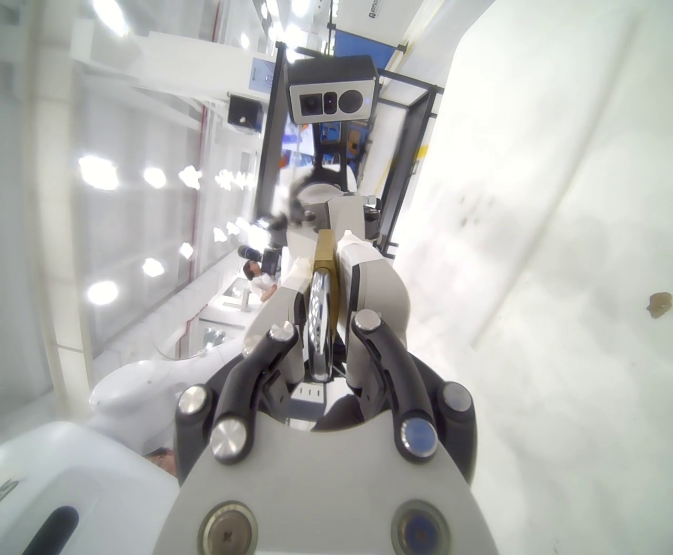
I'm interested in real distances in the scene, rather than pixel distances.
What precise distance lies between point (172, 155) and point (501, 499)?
4.874 meters

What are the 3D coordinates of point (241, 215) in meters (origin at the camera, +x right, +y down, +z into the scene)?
(-2.099, -1.130, 5.729)

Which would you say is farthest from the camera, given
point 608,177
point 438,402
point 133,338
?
point 133,338

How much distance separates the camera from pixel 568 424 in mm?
151

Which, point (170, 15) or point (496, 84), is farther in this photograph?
point (170, 15)

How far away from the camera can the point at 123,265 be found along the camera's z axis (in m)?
3.405

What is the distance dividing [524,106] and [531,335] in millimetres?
229

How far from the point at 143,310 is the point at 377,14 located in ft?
17.615

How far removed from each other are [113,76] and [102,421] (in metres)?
3.863

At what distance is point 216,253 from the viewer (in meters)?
5.567

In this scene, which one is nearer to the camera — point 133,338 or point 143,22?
point 143,22

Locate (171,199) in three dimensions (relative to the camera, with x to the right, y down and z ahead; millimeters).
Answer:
(-2666, -1073, 4069)

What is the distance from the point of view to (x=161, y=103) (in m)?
3.350

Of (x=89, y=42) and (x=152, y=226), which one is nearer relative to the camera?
(x=89, y=42)

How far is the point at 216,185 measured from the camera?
495.4 cm

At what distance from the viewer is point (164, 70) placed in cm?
273.6

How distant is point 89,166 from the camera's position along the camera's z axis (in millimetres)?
2606

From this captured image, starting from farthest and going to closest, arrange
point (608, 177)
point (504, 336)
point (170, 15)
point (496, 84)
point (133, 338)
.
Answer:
point (133, 338) → point (170, 15) → point (496, 84) → point (504, 336) → point (608, 177)

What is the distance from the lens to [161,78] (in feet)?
9.026

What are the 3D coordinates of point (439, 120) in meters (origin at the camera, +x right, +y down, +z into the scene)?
(0.192, -0.261, 0.448)

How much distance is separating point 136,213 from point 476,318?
4364mm

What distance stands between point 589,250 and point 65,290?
3763 millimetres

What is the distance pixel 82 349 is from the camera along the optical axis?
2.693 metres
